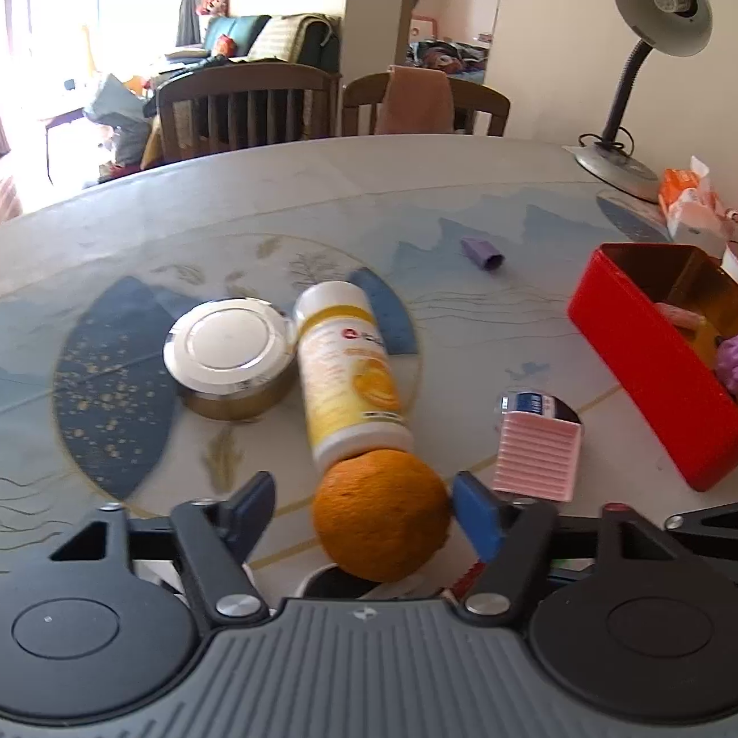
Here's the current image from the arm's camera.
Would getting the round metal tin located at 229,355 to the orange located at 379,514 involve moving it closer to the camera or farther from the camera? closer
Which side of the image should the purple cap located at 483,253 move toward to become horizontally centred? left
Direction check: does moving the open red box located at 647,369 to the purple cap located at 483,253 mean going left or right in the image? left
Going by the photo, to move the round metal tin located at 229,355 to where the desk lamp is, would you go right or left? right
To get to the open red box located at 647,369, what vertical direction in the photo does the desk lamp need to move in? down
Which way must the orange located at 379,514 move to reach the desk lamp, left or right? right
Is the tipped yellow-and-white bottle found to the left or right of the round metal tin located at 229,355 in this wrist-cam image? right
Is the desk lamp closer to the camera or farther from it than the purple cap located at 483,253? farther
